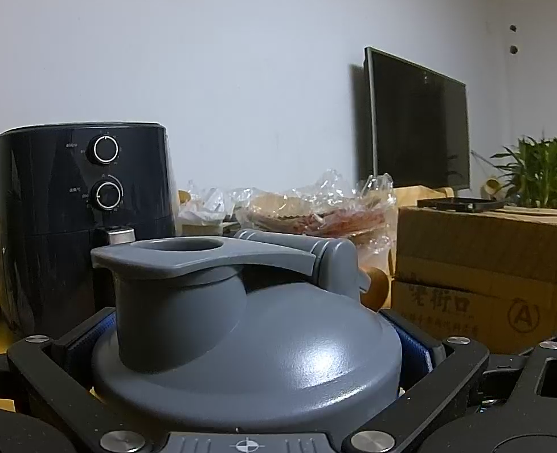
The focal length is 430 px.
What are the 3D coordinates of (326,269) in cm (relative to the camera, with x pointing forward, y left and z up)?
(10.6, -1.2, -1.1)

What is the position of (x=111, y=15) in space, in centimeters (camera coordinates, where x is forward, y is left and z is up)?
(87.3, 39.5, 50.9)

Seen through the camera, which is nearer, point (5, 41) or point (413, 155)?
point (5, 41)

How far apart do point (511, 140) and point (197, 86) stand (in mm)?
2626

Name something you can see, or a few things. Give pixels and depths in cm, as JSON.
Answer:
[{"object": "container", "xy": [245, 364], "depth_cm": 8.7}, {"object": "black air fryer", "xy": [82, 222], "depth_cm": 46.7}, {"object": "television", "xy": [418, 125], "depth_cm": 168.3}]

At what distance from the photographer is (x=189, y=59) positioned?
3.414 feet

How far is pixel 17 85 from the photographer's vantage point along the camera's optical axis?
2.456 feet

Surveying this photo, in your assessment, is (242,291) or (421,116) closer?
(242,291)

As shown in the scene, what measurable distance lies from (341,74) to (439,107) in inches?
24.31

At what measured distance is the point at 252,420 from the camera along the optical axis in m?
0.078

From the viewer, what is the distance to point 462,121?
195.9 centimetres

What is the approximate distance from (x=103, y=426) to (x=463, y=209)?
1.522 ft

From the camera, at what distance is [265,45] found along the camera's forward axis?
120.9cm

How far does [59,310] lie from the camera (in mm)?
462

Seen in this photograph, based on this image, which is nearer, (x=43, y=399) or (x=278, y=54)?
(x=43, y=399)

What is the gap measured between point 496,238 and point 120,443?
43.1 cm

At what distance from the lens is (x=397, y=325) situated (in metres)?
0.115

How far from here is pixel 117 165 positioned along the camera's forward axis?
49.5 centimetres
